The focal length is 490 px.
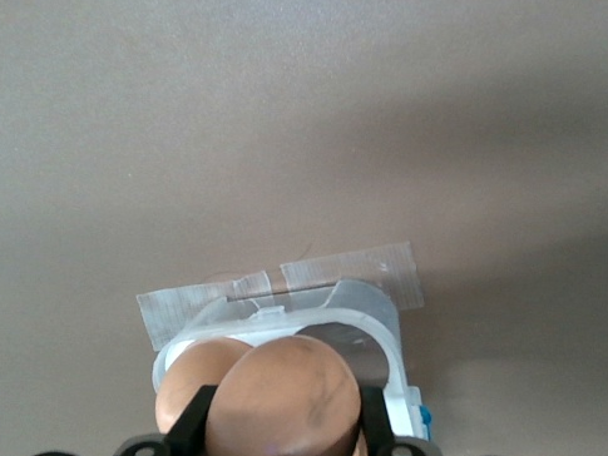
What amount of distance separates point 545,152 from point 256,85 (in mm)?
112

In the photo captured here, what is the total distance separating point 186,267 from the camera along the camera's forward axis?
22.2cm

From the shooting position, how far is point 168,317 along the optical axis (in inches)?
9.15

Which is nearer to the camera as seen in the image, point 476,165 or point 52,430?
point 476,165

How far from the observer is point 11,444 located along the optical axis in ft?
0.93

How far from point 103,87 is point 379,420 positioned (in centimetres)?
16.8

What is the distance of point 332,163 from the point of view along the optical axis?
0.19m

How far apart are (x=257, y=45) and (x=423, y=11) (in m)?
0.06

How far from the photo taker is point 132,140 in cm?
20.8

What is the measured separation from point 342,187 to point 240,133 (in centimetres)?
4.7

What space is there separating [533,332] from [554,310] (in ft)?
0.04

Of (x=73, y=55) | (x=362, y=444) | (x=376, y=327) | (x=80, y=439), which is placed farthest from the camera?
(x=80, y=439)

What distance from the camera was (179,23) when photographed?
189 millimetres

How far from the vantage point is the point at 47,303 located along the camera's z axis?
0.24m

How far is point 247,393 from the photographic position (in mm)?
126

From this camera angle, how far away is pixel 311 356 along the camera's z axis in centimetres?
13.4

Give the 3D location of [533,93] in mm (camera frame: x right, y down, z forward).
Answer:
(82, -48, 170)

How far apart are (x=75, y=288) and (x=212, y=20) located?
142 mm

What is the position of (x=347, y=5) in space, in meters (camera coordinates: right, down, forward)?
(0.016, -0.080, 0.175)

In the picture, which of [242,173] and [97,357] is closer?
[242,173]

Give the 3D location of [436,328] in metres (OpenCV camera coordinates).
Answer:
(0.057, 0.044, 0.206)

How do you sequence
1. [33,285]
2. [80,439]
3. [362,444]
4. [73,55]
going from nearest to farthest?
[362,444]
[73,55]
[33,285]
[80,439]

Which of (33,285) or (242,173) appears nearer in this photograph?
(242,173)
